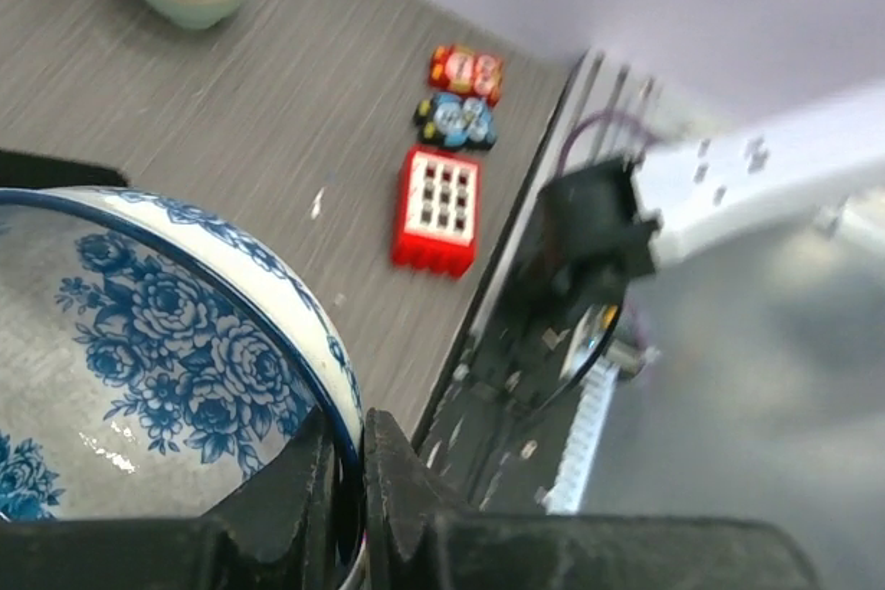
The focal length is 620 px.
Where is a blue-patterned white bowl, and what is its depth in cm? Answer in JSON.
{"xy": [114, 354], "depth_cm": 17.1}
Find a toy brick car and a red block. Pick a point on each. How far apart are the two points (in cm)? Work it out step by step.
Toy brick car: at (466, 71), depth ≈ 58.8 cm
Red block: at (441, 177), depth ≈ 51.9 cm
Offset across the image ≈ 12.5 cm
Depth offset = 58.8 - 51.9 = 6.9 cm
Total distance = √(offset across the image² + depth offset²) = √(12.5² + 6.9²) = 14.3 cm
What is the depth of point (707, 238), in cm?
37.8
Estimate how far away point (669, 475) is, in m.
0.500
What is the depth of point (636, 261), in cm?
39.7
